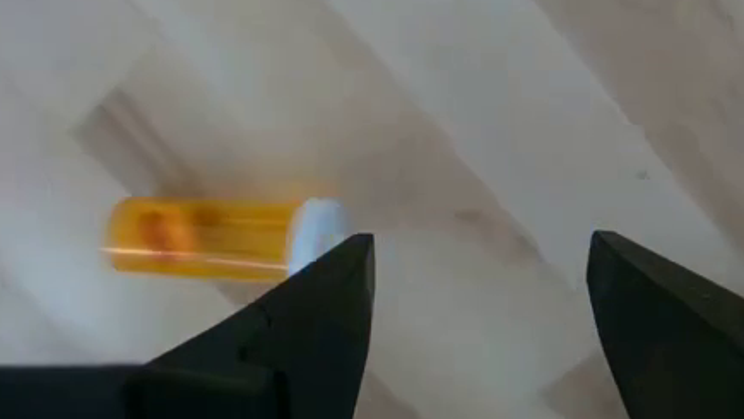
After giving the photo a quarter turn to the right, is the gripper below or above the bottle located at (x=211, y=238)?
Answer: below
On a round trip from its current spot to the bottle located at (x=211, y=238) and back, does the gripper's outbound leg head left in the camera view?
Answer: yes
